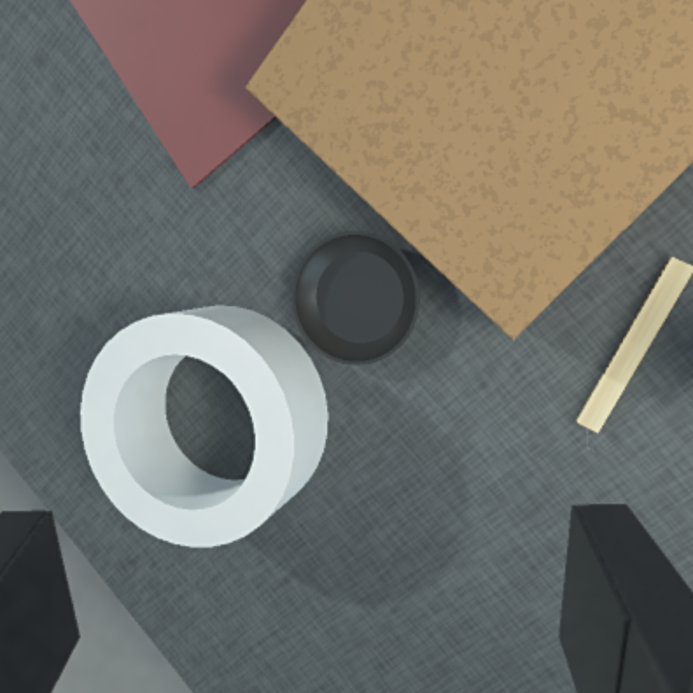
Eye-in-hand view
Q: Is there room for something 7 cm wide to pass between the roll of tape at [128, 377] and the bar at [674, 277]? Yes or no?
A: yes
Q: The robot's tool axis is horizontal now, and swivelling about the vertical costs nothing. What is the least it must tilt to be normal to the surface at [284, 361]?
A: 0 degrees
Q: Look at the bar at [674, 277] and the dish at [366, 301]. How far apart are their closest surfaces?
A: 9 cm
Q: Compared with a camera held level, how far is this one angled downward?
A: 71 degrees
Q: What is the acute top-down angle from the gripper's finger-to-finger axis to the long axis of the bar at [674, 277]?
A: 64 degrees
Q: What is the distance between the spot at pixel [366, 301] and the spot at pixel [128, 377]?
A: 12 cm
